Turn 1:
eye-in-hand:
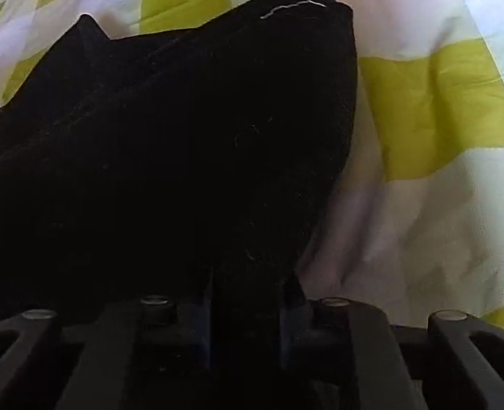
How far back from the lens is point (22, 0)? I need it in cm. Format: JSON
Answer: {"value_cm": 39.6}
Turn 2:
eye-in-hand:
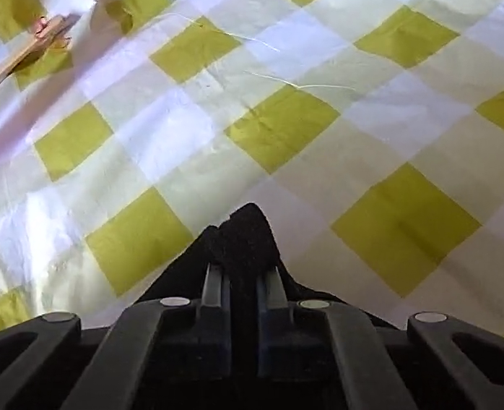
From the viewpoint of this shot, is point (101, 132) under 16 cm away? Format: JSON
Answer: {"value": false}
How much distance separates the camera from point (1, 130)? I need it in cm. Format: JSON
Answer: {"value_cm": 40.0}
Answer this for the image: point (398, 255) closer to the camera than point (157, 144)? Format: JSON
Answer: {"value": true}
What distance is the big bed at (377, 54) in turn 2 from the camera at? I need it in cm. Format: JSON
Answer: {"value_cm": 34.9}
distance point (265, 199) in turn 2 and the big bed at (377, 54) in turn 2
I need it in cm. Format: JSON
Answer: {"value_cm": 13.2}
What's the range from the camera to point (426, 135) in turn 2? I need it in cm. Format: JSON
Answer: {"value_cm": 29.6}
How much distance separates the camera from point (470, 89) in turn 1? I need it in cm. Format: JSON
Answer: {"value_cm": 18.0}
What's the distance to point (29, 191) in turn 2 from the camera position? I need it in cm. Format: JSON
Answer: {"value_cm": 36.7}
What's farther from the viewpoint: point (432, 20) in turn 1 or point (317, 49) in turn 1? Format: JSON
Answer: {"value": "point (432, 20) in turn 1"}
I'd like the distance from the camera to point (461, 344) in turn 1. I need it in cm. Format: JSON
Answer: {"value_cm": 7.9}
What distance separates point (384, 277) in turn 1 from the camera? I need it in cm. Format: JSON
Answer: {"value_cm": 16.6}
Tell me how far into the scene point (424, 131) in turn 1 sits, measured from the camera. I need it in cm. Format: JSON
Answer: {"value_cm": 18.1}
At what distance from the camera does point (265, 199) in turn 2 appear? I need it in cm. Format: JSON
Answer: {"value_cm": 30.6}
